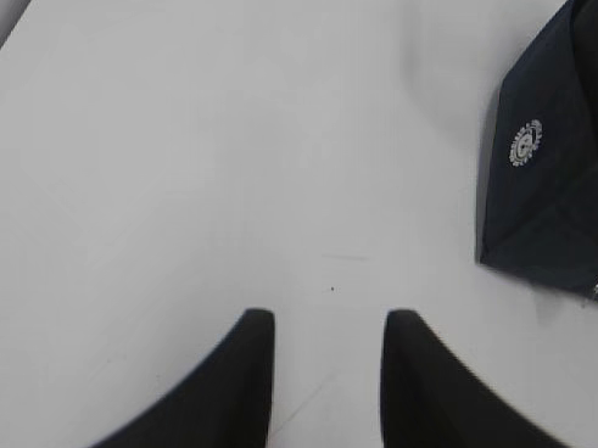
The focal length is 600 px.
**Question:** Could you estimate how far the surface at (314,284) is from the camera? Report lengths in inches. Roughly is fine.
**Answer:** Around 17 in.

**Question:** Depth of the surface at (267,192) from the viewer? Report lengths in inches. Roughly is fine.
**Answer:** Around 19 in.

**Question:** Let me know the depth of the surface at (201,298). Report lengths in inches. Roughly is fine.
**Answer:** Around 16 in.

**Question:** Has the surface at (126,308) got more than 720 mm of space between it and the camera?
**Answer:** Nope.

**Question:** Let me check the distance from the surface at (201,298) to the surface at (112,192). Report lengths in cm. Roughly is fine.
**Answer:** Around 12 cm.

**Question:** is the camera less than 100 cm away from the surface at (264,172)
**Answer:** Yep.

